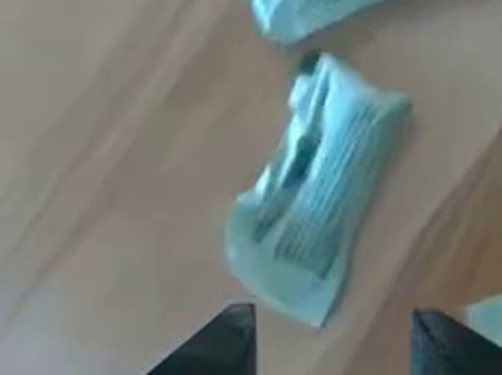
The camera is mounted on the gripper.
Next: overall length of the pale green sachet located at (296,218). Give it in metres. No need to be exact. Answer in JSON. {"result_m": 0.06}
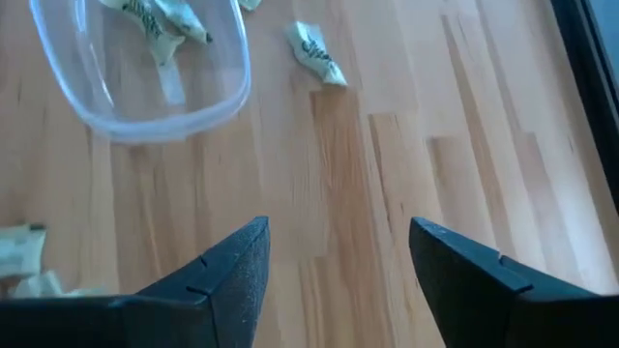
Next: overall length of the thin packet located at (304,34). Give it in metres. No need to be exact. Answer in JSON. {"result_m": 0.05}
